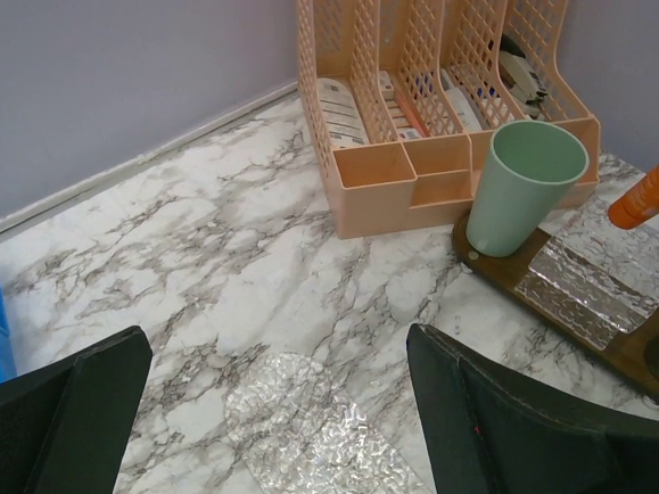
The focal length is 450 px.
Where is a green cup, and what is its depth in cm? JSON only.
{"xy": [536, 159], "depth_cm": 45.2}
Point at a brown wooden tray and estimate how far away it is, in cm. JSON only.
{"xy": [632, 353], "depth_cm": 43.1}
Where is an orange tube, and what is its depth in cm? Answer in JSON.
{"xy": [637, 205], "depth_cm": 36.7}
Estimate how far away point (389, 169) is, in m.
0.54
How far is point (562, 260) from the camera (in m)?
0.49
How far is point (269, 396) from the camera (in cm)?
44.2
